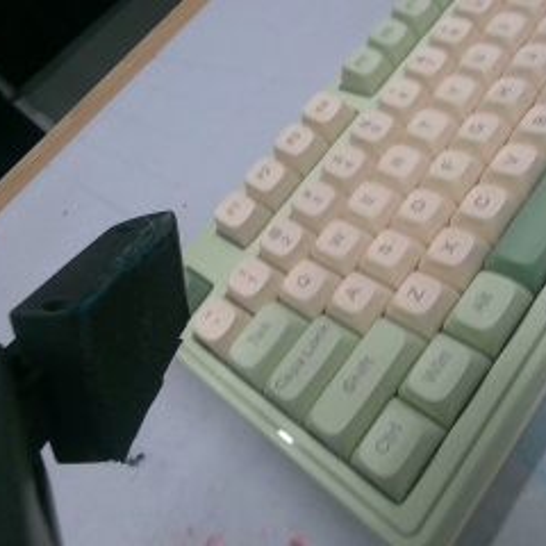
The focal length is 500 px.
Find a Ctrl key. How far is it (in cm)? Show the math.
Position in the image: (401, 440)
Endpoints: (374, 484), (420, 414)
Apparent size = √((420 - 374)² + (484 - 414)²) = 84 px
True size ≈ 2.2 cm
Depth = focal length × true size / apparent size = 500 × 2.2 / 84 = 13.1 cm
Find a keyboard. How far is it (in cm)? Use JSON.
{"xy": [508, 112], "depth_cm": 17.7}
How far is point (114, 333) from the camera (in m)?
0.076
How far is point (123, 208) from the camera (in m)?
0.297
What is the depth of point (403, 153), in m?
0.183
